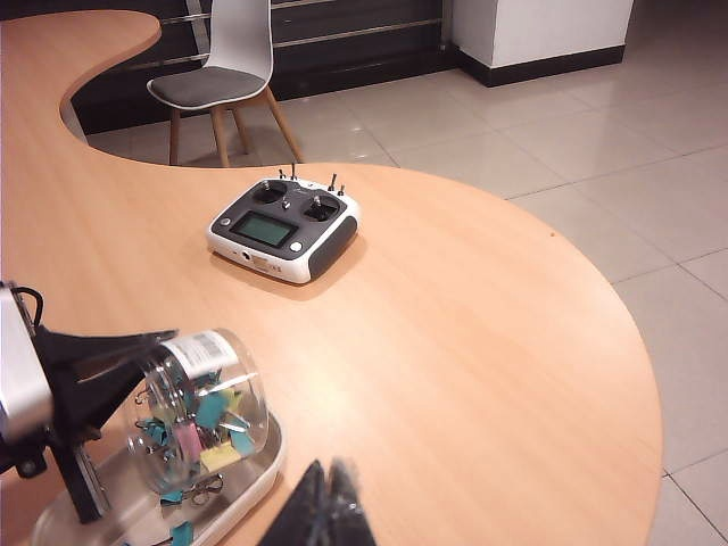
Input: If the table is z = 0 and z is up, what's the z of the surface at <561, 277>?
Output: 0.0 cm
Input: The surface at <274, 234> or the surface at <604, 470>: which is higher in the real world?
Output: The surface at <274, 234>
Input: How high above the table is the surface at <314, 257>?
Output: 3.5 cm
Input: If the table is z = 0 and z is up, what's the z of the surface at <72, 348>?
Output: 17.0 cm
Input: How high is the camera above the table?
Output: 41.4 cm
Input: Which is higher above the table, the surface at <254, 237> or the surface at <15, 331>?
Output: The surface at <15, 331>
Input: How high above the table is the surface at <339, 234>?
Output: 3.7 cm
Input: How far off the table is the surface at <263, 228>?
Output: 4.5 cm
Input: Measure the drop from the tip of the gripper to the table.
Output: 32.5 cm
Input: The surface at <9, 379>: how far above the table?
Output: 21.0 cm
